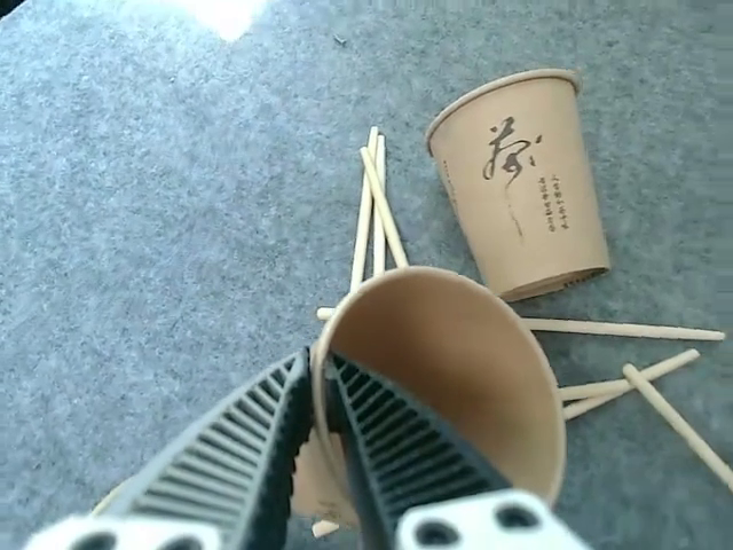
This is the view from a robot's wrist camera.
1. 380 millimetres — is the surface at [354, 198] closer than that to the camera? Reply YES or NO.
YES
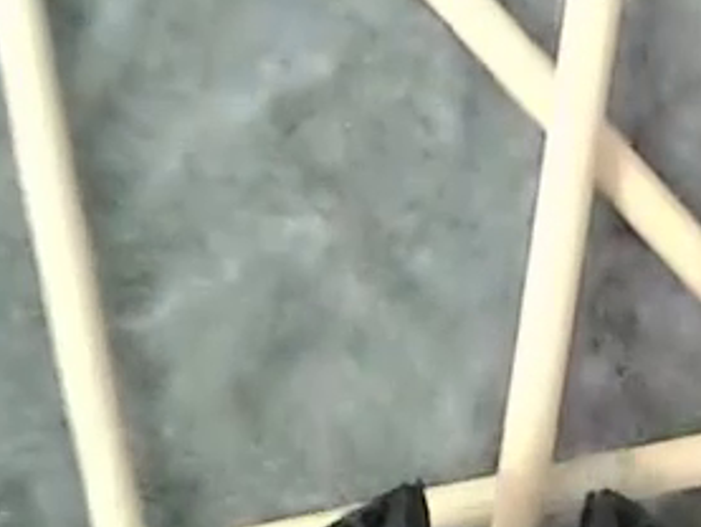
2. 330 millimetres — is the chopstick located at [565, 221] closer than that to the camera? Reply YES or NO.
YES
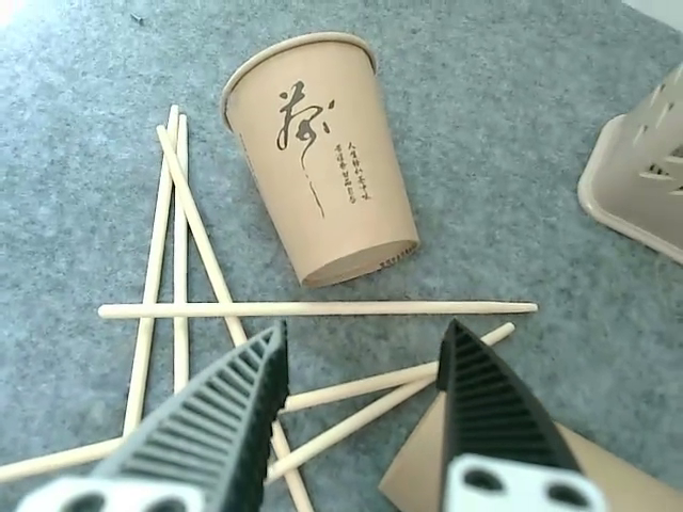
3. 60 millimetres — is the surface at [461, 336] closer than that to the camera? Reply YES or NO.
NO
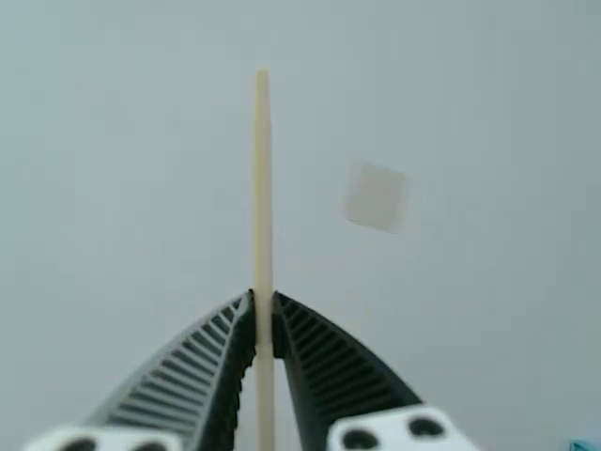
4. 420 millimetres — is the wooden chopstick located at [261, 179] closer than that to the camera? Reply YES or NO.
YES
